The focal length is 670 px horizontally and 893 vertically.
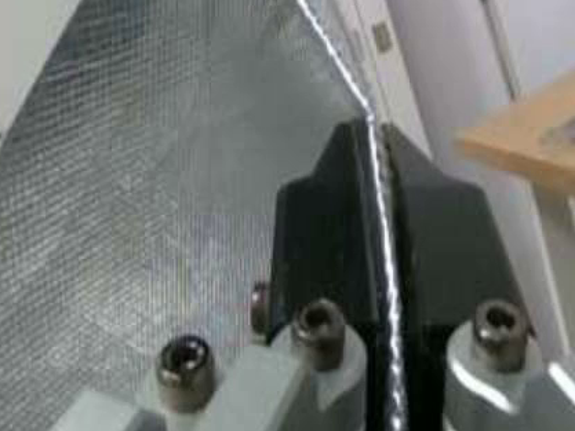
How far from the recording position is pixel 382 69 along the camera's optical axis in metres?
1.210

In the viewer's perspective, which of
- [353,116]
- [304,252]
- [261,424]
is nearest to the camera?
[261,424]

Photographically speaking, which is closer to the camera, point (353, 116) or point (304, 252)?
point (304, 252)

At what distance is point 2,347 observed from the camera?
16.1 centimetres

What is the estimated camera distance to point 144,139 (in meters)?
0.156

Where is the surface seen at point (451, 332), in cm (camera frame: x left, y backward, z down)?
(-2.4, -9.8, 1.3)

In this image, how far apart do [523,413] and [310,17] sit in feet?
0.252

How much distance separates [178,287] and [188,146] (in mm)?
26

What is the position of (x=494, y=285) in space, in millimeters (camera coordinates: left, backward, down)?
(-33, -104, 8)

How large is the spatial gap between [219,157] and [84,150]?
0.031 m

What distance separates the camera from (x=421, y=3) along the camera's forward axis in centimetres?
137.9

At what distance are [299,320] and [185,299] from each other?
7.3cm

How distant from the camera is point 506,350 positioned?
0.298ft

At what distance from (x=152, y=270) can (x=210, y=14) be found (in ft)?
0.158

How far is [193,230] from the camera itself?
0.531 ft

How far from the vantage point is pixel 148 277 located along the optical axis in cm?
16.3

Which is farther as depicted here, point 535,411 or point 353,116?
point 353,116

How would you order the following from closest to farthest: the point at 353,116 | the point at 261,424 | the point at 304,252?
the point at 261,424 < the point at 304,252 < the point at 353,116

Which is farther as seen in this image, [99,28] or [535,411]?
[99,28]

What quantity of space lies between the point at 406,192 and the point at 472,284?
2.0 cm

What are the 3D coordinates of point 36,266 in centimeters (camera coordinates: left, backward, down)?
(5.9, -15.9, 0.9)

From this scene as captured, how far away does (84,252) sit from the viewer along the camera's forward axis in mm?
160

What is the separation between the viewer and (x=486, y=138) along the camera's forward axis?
2.633 feet
